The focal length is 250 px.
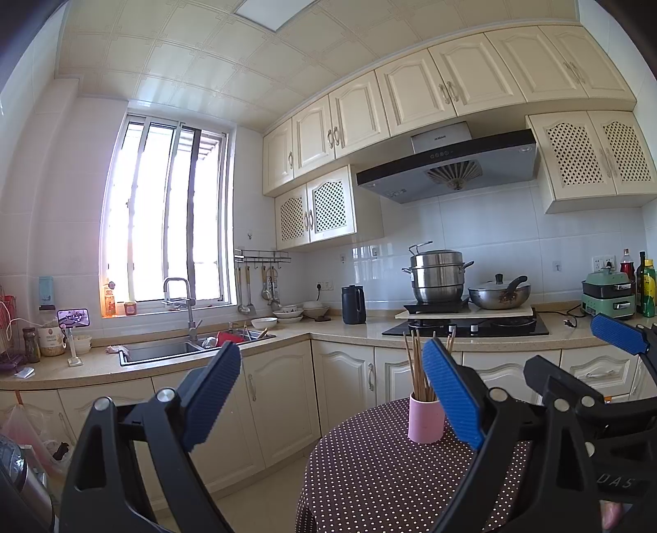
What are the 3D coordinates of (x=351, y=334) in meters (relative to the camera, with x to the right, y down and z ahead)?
(0.104, 0.298, 1.220)

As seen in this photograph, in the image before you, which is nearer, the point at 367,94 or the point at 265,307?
the point at 367,94

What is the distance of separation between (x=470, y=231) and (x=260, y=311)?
1513mm

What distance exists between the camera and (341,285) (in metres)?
1.97

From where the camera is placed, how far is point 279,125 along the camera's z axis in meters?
1.73

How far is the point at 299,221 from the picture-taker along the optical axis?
1.78m

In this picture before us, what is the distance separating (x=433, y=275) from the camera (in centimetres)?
111.1

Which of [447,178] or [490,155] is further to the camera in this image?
[447,178]

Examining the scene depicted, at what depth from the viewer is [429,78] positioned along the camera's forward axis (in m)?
0.95

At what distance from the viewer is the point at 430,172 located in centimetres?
113.2

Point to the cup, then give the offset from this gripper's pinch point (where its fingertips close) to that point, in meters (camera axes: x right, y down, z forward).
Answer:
[426,418], offset (0.194, 0.258, 0.295)

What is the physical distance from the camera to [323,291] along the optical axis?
82.32 inches

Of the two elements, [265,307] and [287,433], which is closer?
[287,433]

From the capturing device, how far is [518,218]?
3.616ft

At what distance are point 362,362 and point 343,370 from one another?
140mm

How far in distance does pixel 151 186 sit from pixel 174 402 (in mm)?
1781

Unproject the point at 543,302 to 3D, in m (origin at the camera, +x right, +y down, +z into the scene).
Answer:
(1.176, 0.157, 1.019)

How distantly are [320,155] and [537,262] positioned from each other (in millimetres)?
1448
